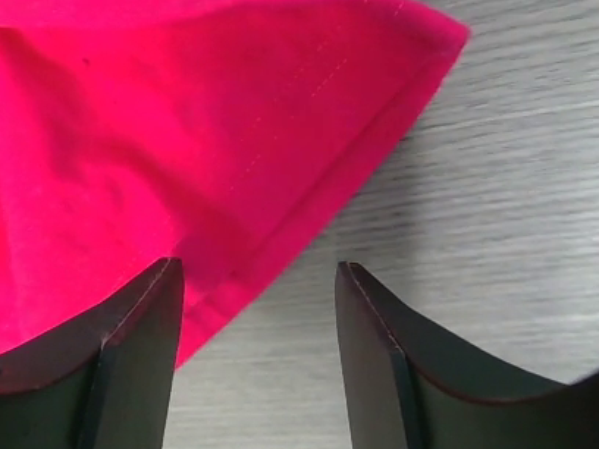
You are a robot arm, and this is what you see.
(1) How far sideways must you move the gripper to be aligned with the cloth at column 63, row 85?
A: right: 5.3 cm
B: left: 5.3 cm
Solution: B
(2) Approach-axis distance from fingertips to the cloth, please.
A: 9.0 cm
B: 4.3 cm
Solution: B
